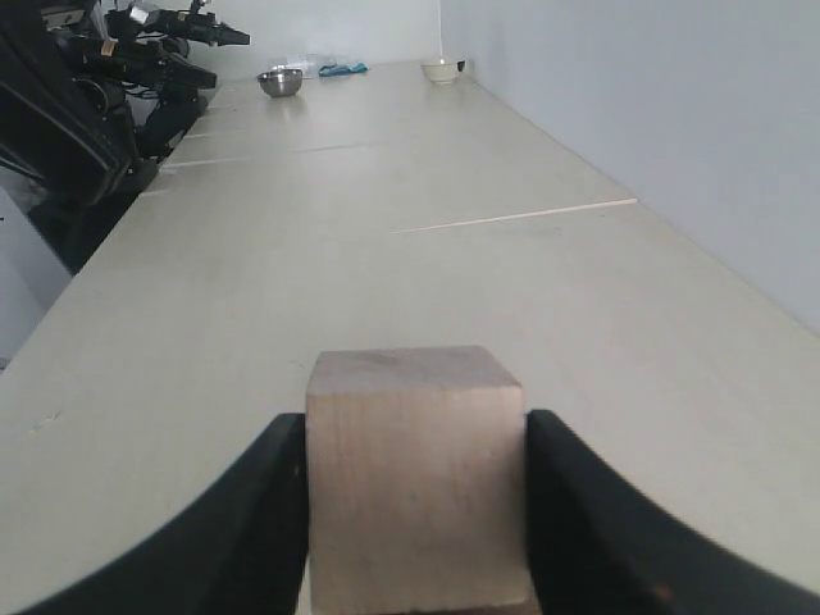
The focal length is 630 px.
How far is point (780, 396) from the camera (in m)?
0.457
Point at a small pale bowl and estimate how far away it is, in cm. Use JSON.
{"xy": [442, 71], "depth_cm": 159.9}
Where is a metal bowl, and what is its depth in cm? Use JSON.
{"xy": [281, 83], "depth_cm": 166.6}
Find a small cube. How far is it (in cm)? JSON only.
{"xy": [417, 477], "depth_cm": 10.4}
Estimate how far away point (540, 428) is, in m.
0.106
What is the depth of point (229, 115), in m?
1.542
